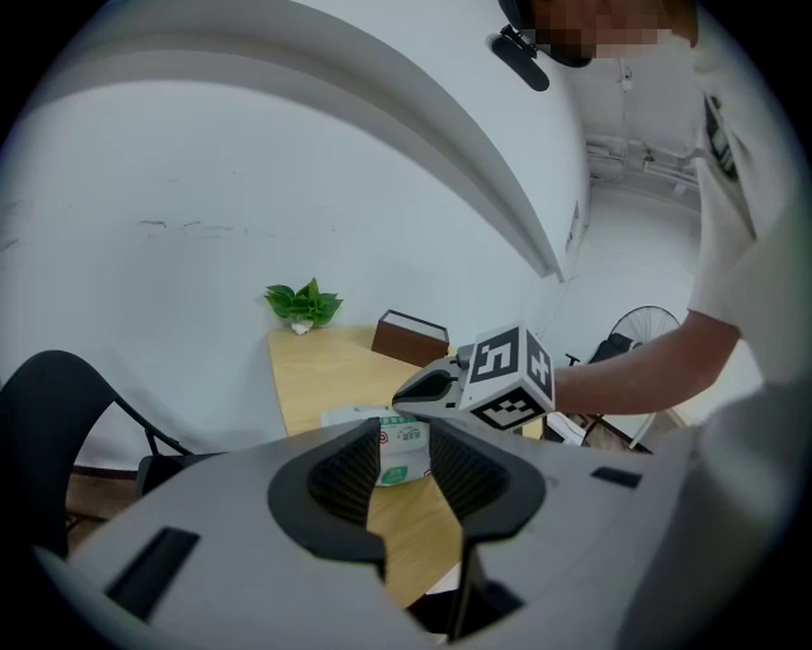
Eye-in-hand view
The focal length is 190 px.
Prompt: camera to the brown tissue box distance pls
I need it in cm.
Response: approx. 51.9 cm

